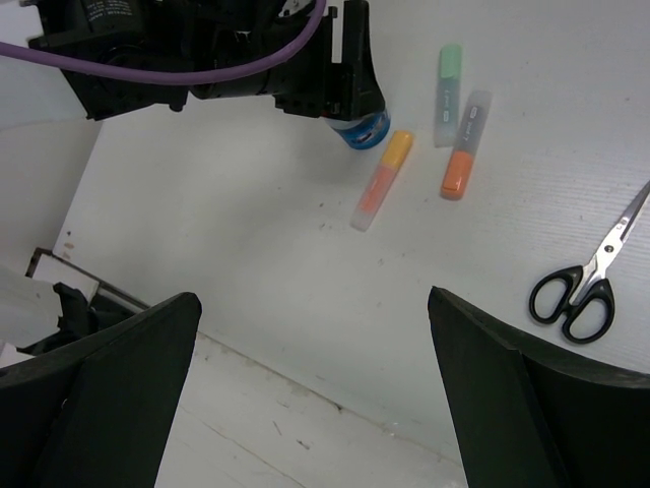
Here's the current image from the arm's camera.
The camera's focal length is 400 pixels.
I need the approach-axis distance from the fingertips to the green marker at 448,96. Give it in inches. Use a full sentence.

For the fingertips to be even with the green marker at 448,96, the arm must advance 12.9 inches.

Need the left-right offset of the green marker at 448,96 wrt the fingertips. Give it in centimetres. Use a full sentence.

The off-center distance of the green marker at 448,96 from the gripper centerline is 14.1 centimetres right.

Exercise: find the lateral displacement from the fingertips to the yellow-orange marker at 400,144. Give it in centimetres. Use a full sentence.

The lateral move that lines the hand up with the yellow-orange marker at 400,144 is 8.9 centimetres right.

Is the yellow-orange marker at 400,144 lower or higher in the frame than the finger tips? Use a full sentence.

The yellow-orange marker at 400,144 is higher in the frame.

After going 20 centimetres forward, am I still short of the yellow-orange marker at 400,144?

yes

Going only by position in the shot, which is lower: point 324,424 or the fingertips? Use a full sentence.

Point 324,424 is lower in the shot.

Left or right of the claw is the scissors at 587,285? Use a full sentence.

Relative to the end effector, the scissors at 587,285 falls on the right.

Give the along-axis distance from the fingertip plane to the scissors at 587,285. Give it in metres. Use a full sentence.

The gripper's remaining advance to be level with the scissors at 587,285 is 0.115 metres.

